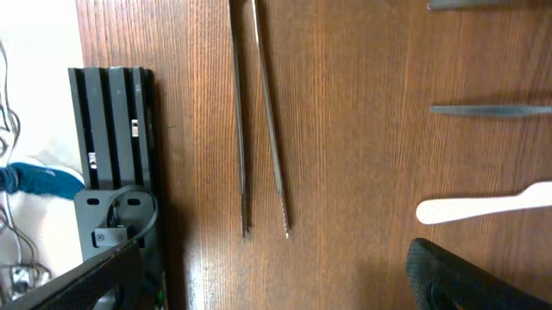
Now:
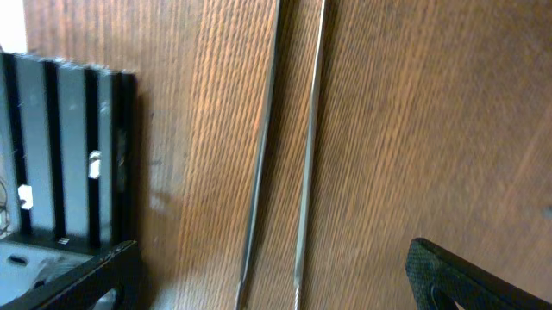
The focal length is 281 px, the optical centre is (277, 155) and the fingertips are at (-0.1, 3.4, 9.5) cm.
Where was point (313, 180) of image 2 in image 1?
[275, 117]
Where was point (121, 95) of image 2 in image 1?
[145, 82]
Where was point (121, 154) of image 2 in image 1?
[149, 121]
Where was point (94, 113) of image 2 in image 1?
[131, 94]
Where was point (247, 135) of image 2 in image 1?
[228, 96]
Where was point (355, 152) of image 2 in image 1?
[298, 92]
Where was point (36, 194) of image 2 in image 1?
[99, 157]
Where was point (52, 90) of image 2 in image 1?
[105, 83]
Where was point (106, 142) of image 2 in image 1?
[140, 111]
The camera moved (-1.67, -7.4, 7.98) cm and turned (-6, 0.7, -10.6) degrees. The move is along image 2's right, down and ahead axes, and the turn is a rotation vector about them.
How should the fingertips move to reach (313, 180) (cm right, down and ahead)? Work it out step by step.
In image 1: (275, 117)
Lens distortion: small
Without the rotation = (275, 117) rotated by (6, -0.7, 10.6) degrees = (281, 87)
Parallax in y = 87 − 180 = -93 px
Pixels from centre = 87 − 155 = -68 px
Depth = (focal length × move down − pixels from centre × move ahead) ÷ parallax = (281 × (-7.4) − (-68) × 7.98) ÷ (-93) = (-2079.4 − (-542.64)) ÷ (-93) = -1536.76 ÷ (-93) = 16.5 cm
Right of the camera = (x − centre x) × depth ÷ focal length = (313 − 277) × 16.5 ÷ 281 = 2.1 cm
Down from the camera = (y − centre y) × depth ÷ focal length = (180 − 155) × 16.5 ÷ 281 = 1.5 cm
From the fingertips = (right, down, depth) − fingertips = (2.1, 1.5, 16.5) − (-0.1, 3.4, 9.5) = (2.2, -1.9, 7.0) cm
Between the fingers? no
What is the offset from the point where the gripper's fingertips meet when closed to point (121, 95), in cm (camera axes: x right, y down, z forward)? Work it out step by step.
In image 1: (145, 82)
Lens distortion: small
Without the rotation = (145, 82) rotated by (6, -0.7, 10.6) degrees = (155, 24)
Parallax in y = 24 − 95 = -71 px
Pixels from centre = 24 − 155 = -131 px
Depth = (focal length × move down − pixels from centre × move ahead) ÷ parallax = (281 × (-7.4) − (-131) × 7.98) ÷ (-71) = (-2079.4 − (-1045.38)) ÷ (-71) = -1034.02 ÷ (-71) = 14.6 cm
Right of the camera = (x − centre x) × depth ÷ focal length = (121 − 277) × 14.6 ÷ 281 = -8.1 cm
Down from the camera = (y − centre y) × depth ÷ focal length = (95 − 155) × 14.6 ÷ 281 = -3.1 cm
From the fingertips = (right, down, depth) − fingertips = (-8.1, -3.1, 14.6) − (-0.1, 3.4, 9.5) = (-8.0, -6.5, 5.1) cm
Between the fingers? no
